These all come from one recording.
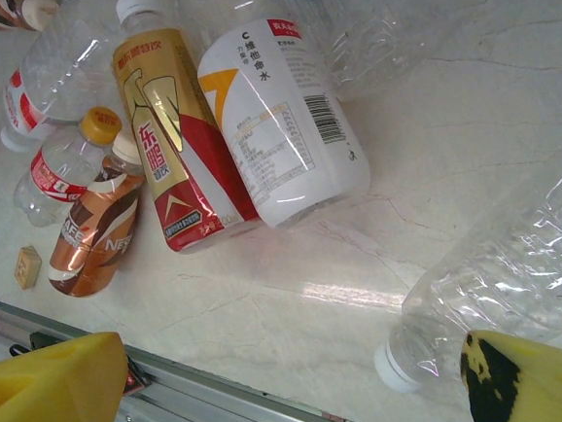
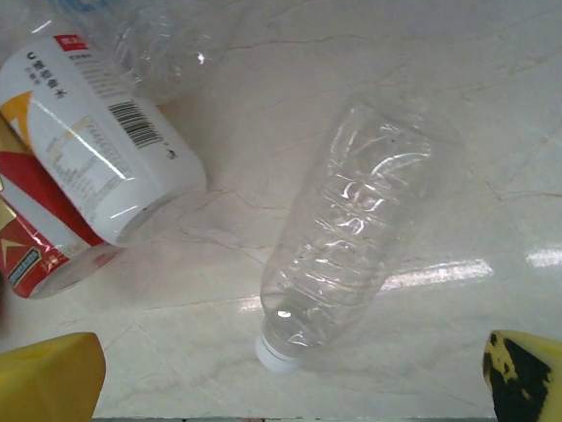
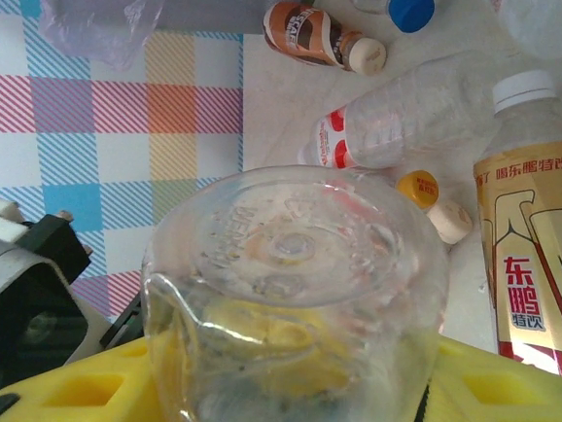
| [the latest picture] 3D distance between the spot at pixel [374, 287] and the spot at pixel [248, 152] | 639 mm |
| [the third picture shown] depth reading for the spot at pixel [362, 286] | 75 mm |
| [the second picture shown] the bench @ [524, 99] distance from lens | 168 mm |
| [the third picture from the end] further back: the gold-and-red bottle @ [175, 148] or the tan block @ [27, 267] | the tan block |
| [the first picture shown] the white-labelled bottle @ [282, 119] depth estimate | 186 mm |
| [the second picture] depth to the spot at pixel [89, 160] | 179 mm |
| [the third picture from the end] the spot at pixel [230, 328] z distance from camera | 326 mm |
